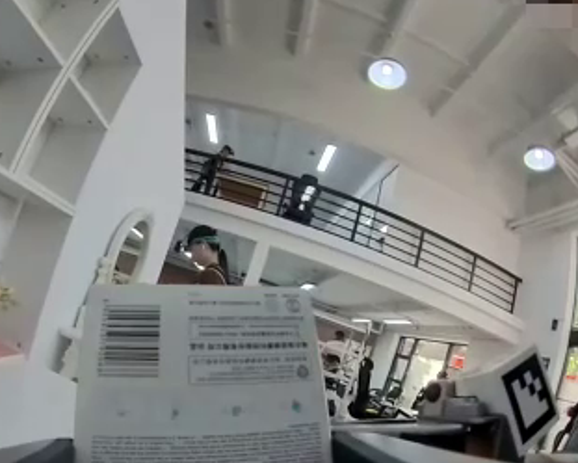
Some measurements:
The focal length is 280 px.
Q: How far into the scene is point (15, 188), counting from the camera?
A: About 54cm
Q: Looking at this photo, what's the depth of point (261, 56)?
A: About 524cm
Q: Please determine how far apart point (8, 142) and point (15, 188) are.
A: About 14cm
Q: What depth would a depth sensor at the camera report for point (8, 142)?
A: About 47cm
Q: Taking depth into account, what's the distance between point (194, 93) and point (261, 56)?
A: About 150cm
Q: From this vantage point, how far off is point (274, 199)?
A: About 513cm
